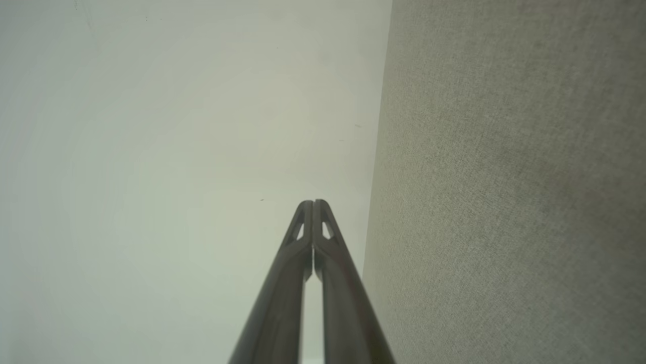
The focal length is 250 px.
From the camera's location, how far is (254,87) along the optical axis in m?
0.432

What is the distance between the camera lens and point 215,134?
1.464 feet
